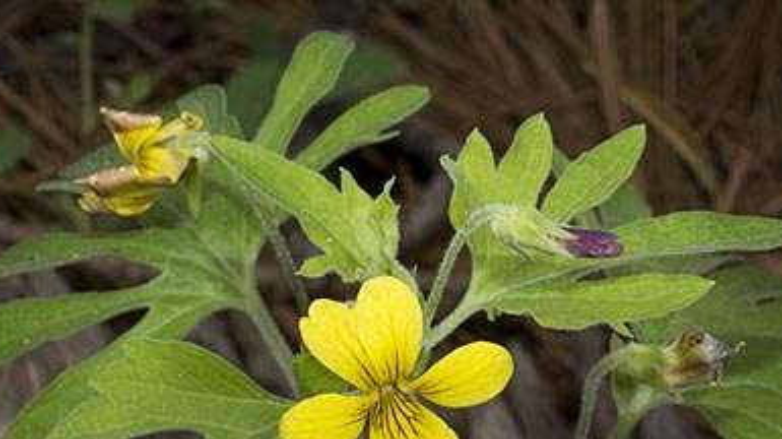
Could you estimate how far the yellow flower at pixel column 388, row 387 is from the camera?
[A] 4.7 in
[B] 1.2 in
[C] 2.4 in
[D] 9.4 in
D
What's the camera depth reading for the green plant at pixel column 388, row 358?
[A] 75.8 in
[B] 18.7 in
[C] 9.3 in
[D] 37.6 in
C
